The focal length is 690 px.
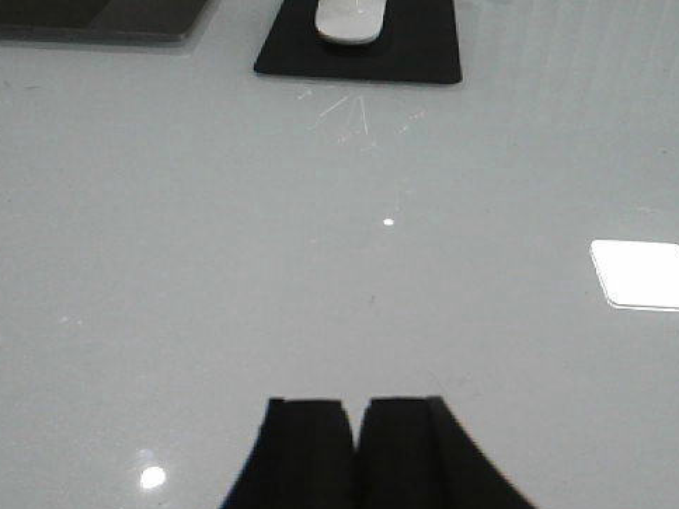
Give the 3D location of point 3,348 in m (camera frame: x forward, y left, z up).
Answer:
(0.311, 0.150, -0.042)

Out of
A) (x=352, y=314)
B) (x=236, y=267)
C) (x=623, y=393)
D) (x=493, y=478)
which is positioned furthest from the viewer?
(x=236, y=267)

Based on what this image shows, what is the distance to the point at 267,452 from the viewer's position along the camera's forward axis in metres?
0.096

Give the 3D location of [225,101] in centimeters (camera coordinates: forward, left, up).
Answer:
(50.7, 8.3, 11.1)

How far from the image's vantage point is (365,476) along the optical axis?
9.6 centimetres

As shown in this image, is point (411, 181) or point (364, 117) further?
point (364, 117)

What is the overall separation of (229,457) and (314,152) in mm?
238

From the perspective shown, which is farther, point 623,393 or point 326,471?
point 623,393

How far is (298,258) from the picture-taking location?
366 mm

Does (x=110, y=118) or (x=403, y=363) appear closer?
(x=403, y=363)

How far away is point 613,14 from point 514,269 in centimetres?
42.5

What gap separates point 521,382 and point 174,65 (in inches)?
15.26

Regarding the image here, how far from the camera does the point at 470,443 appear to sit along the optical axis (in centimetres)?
9.8

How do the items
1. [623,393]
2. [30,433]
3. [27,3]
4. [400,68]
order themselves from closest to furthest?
[30,433]
[623,393]
[400,68]
[27,3]

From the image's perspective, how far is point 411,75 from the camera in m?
0.544

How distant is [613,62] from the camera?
1.905ft

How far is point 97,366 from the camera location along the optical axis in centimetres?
30.4

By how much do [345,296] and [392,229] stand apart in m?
0.063

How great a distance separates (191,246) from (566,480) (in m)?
0.218

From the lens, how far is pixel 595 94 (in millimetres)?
531

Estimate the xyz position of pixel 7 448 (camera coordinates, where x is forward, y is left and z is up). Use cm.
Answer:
(27.0, 12.9, -7.5)

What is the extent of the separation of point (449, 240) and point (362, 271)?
5.6 cm

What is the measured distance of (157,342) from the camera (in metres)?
0.316
